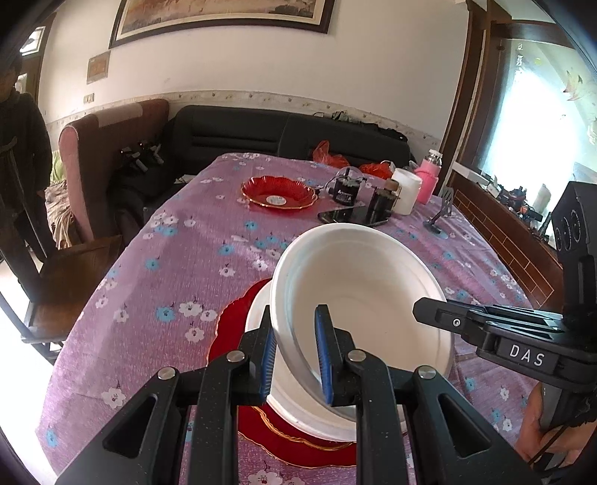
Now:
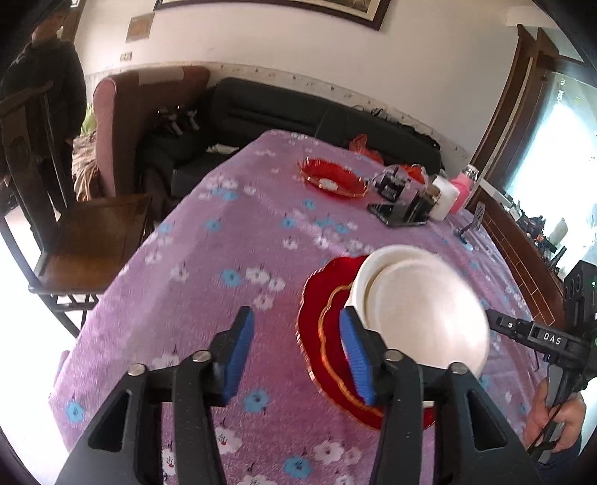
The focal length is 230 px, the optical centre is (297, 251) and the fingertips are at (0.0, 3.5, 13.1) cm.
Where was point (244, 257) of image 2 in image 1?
[179, 292]
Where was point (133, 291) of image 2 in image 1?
[86, 334]
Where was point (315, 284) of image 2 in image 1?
[232, 313]
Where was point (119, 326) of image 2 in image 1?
[76, 366]
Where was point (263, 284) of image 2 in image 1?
[196, 317]
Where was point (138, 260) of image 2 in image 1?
[90, 306]
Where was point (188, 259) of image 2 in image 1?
[129, 301]
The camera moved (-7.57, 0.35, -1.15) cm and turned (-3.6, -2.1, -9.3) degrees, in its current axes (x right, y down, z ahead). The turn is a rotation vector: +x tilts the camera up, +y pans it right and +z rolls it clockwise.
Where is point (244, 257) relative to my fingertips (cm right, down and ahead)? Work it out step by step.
In image 1: (179, 292)
Lens distortion: too large to triangulate
Depth by eye: about 26.7 cm
Right of the camera: about -6.3 cm
Down from the camera: about 0.8 cm
Offset = (right, down, depth) - fingertips = (-6.3, 0.8, 26.7) - (0.0, 3.5, 13.1) = (-6.3, -2.7, 13.6) cm
If I closed now, would that point be between the fingertips? no
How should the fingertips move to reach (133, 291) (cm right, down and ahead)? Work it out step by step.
In image 1: (86, 334)
Lens distortion: too large to triangulate
Depth by eye: about 18.4 cm
Right of the camera: about -16.4 cm
Down from the camera: about 4.0 cm
Offset = (right, down, depth) - fingertips = (-16.4, 4.0, 18.4) - (0.0, 3.5, 13.1) = (-16.4, 0.5, 5.3) cm
If I closed now, would that point be between the fingertips? no
